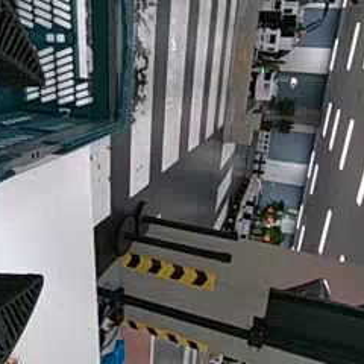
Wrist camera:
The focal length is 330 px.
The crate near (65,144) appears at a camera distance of 29 centimetres.
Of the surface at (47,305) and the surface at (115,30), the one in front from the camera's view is the surface at (115,30).
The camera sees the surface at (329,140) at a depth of 1052 centimetres.
